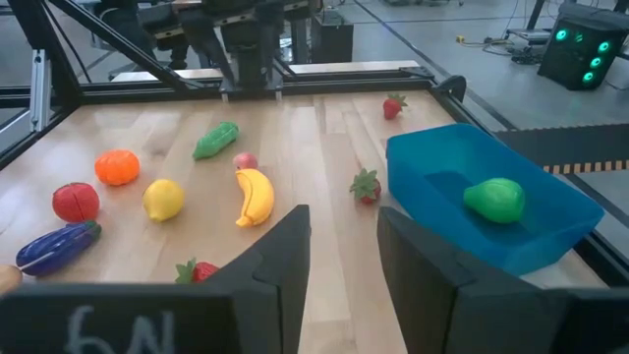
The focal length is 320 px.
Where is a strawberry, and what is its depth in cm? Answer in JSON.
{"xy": [366, 187], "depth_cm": 38.3}
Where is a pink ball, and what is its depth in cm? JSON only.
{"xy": [246, 161], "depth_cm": 42.9}
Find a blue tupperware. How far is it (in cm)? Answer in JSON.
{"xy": [444, 158], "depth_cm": 43.0}
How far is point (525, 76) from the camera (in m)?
3.056
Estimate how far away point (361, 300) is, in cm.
29.1
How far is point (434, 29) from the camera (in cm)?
445.4
